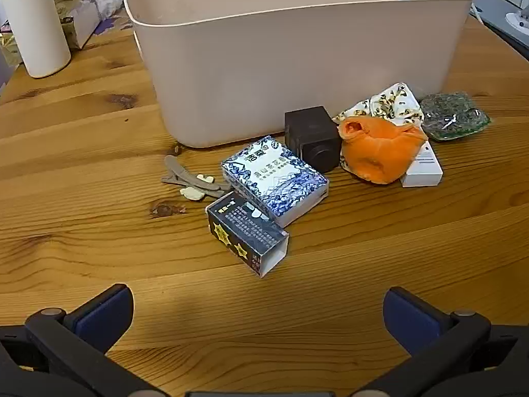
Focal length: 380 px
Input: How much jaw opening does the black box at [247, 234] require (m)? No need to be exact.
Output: Looks like 0.03 m.
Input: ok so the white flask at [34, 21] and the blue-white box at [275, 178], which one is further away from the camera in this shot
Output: That's the white flask.
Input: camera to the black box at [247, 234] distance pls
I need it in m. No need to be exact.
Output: I'd estimate 0.23 m.
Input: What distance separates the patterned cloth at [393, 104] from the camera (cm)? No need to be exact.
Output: It's 29 cm away.
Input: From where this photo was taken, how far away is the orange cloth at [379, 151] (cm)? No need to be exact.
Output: The camera is 26 cm from the orange cloth at [379, 151].
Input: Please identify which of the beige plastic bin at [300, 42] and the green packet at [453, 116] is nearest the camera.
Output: Should be the beige plastic bin.
